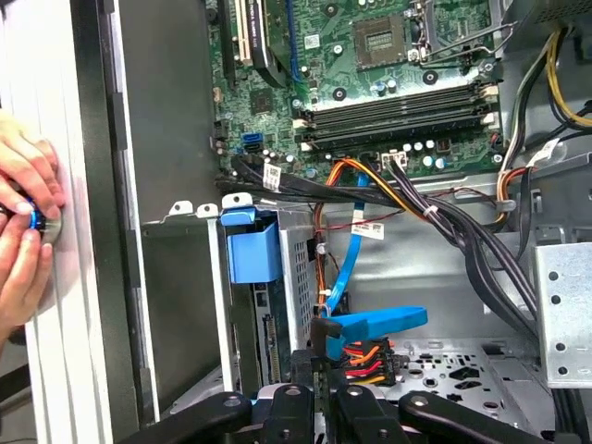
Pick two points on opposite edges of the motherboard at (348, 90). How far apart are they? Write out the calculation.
Actual size ≈ 24.2 cm
Endpoints: (213, 90), (497, 90)
Apparent size = 497 - 213 = 284 px
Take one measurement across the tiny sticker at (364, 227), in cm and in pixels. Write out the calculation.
Actual size ≈ 2.3 cm
Endpoints: (353, 225), (383, 232)
Apparent size = sqrt((383 - 353)^2 + (232 - 225)^2) = 31 px
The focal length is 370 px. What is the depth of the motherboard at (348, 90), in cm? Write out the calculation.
Depth = focal length * actual size / apparent size = 370 * 24.2 / 284 = 31.5 cm
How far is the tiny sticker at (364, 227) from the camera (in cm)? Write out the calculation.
Depth = focal length * actual size / apparent size = 370 * 2.3 / 31 = 27.5 cm
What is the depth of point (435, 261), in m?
0.319
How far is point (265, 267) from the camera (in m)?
0.193
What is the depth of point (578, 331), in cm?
15.2
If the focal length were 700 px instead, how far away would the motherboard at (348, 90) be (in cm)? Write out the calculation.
Depth = focal length * actual size / apparent size = 700 * 24.2 / 284 = 59.6 cm
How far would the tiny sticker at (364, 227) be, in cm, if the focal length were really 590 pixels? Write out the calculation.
Depth = focal length * actual size / apparent size = 590 * 2.3 / 31 = 43.8 cm
